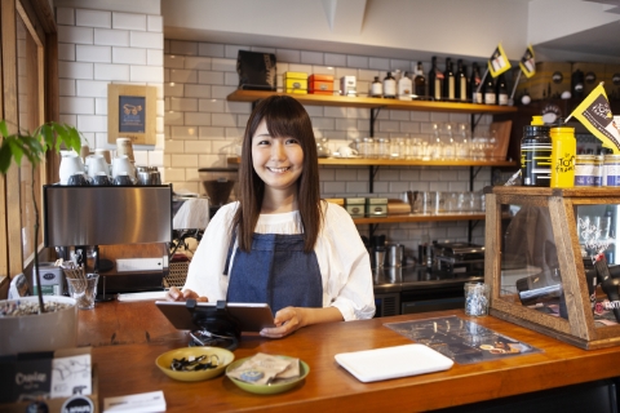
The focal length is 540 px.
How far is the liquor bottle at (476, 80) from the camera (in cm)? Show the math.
Edges: (474, 62), (475, 103)
Real span ≈ 36.1 cm
Span in the image = √((475 − 474)² + (103 − 62)²) = 41 px
Depth = focal length × real span ÷ span in the image = 540 × 36.1 ÷ 41 = 475.5 cm
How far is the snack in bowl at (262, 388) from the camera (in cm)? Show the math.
Edges: (225, 369), (306, 377)
Real span ≈ 19.2 cm
Span in the image = √((306 − 225)² + (377 − 369)²) = 81 px
Depth = focal length × real span ÷ span in the image = 540 × 19.2 ÷ 81 = 128.0 cm
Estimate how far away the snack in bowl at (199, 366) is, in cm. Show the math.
Edges: (154, 362), (234, 358)
Real span ≈ 20.2 cm
Span in the image = √((234 − 154)² + (362 − 358)²) = 80 px
Depth = focal length × real span ÷ span in the image = 540 × 20.2 ÷ 80 = 136.3 cm
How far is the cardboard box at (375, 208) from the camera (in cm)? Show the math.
Edges: (365, 207), (387, 207)
Real span ≈ 17.9 cm
Span in the image = 387 − 365 = 22 px
Depth = focal length × real span ÷ span in the image = 540 × 17.9 ÷ 22 = 439.4 cm
